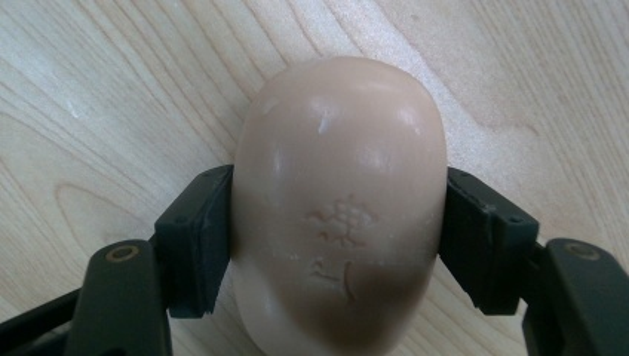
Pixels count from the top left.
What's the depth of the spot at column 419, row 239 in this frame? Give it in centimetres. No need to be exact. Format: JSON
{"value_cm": 8}

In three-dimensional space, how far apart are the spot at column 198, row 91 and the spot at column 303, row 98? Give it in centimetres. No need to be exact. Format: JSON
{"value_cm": 4}

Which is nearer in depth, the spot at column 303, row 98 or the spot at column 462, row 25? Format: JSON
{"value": "spot at column 303, row 98"}

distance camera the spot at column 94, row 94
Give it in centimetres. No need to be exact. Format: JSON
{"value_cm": 10}

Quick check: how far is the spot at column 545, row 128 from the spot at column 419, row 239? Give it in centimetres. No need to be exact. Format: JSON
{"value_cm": 6}

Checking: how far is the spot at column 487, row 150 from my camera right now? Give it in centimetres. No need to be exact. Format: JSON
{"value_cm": 10}

